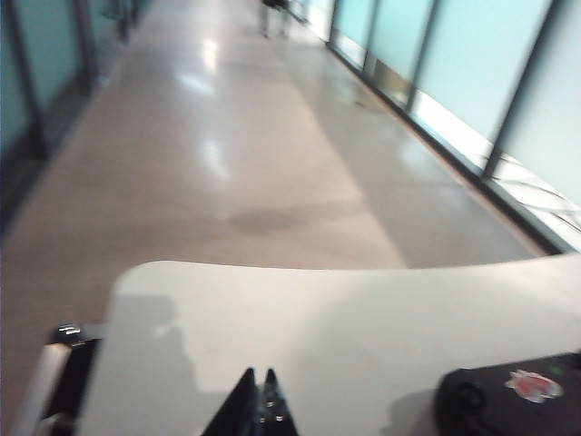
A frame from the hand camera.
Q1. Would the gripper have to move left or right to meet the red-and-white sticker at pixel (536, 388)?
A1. right

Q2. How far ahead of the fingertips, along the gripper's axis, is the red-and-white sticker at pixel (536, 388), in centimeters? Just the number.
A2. 21.4

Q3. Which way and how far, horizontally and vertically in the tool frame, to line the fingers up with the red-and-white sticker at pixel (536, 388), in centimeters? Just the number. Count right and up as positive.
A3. (24.2, -26.4)

